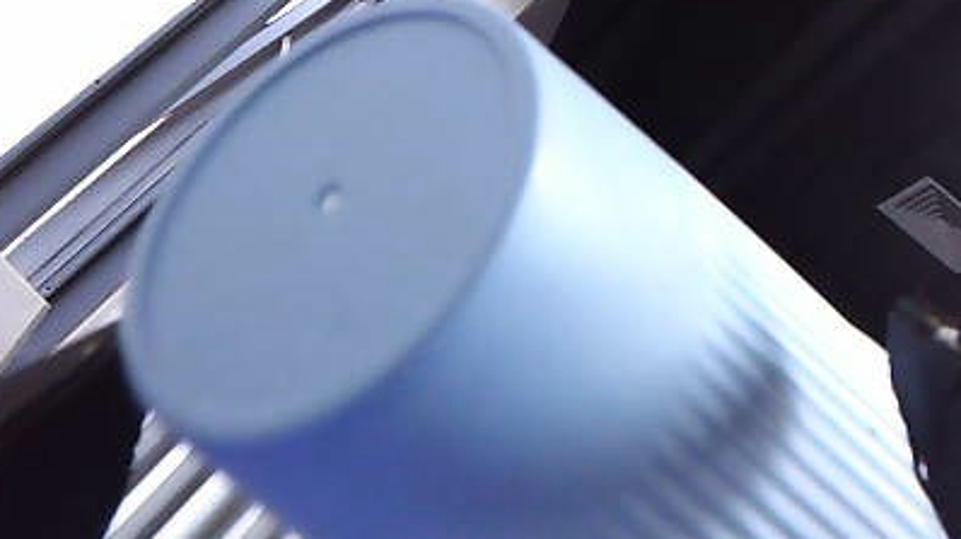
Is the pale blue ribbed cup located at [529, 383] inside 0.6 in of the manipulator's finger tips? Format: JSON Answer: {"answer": false}
